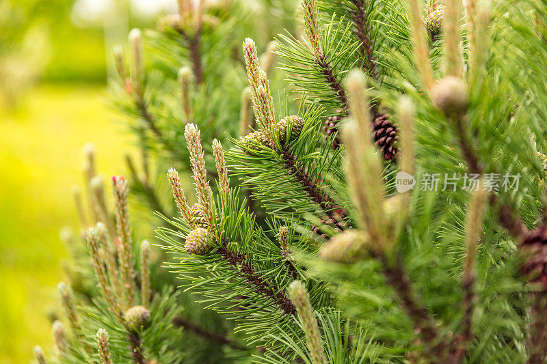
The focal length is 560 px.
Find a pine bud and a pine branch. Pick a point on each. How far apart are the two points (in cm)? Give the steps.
Pine bud: at (124, 235), depth ≈ 49.4 cm
Pine branch: at (416, 311), depth ≈ 32.2 cm
Gap in the image plane ≈ 21.7 cm
Depth gap = 49.4 − 32.2 = 17.2 cm
Straight-line distance = √(gap in the image plane² + depth gap²) = √(21.7² + 17.2²) = 27.7 cm
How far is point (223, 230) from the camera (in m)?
0.42
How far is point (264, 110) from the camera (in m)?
0.42
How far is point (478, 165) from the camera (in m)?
0.35
